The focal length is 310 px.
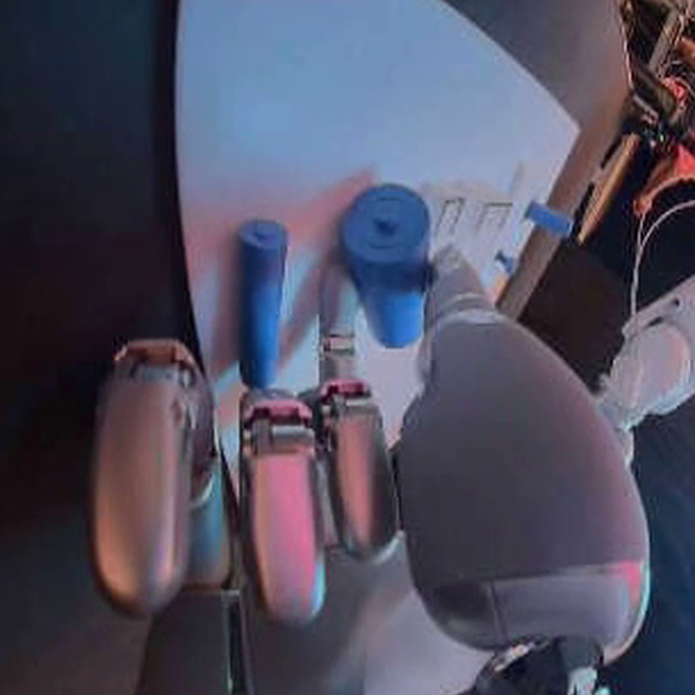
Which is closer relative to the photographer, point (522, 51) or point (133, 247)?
point (133, 247)

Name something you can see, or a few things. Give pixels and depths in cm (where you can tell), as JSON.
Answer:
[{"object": "cylinder", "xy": [386, 258]}, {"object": "thinner blue rod", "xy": [258, 297], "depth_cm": 9.4}, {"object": "board", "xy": [292, 67], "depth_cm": 7.3}]

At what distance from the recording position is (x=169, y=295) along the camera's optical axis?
0.09m

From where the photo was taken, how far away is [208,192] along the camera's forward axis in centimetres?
7.9

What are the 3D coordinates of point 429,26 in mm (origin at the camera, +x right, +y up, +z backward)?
(26, 96, -88)

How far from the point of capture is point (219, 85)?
0.06m

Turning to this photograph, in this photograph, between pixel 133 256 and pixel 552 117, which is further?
pixel 552 117

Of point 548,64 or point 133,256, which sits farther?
point 548,64

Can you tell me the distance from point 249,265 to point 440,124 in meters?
0.10

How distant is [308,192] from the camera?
103mm

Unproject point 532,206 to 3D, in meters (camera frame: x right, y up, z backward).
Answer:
(0.170, 0.109, -0.242)

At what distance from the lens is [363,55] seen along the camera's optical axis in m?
0.08

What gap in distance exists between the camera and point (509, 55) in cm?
12.1

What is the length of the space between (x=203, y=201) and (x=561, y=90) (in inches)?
10.72

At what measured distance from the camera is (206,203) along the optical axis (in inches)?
3.15

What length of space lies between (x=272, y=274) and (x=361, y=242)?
0.129 feet

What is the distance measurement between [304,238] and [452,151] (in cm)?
8.8

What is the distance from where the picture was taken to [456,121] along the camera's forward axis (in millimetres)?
129
